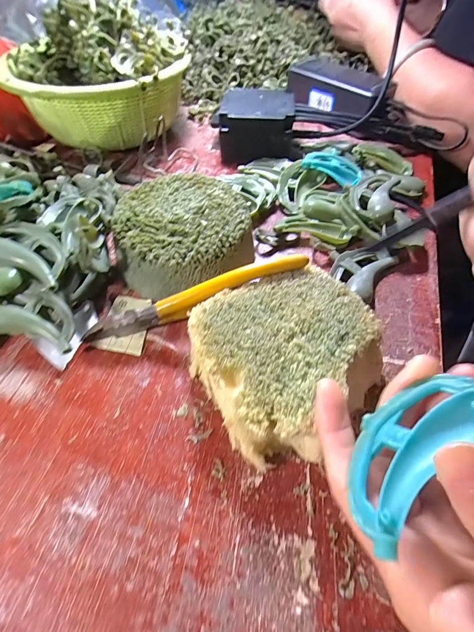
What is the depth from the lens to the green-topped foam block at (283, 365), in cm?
19.7
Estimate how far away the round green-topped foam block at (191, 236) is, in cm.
25.9
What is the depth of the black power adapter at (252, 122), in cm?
36.8
